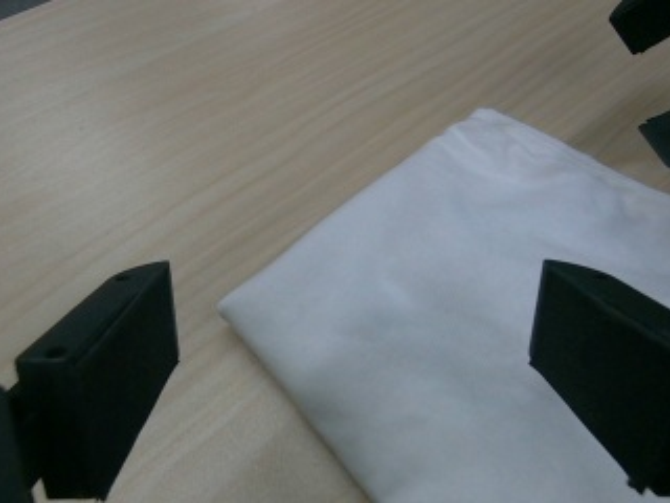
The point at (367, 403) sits 15.6 cm from the camera.
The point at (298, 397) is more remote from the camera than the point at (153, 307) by 7.1 cm.
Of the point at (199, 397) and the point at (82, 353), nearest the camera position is the point at (82, 353).
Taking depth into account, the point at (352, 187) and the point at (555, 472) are 13.6 cm apart.
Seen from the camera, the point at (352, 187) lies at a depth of 21.4 cm.
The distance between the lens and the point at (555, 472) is 14.4 cm.
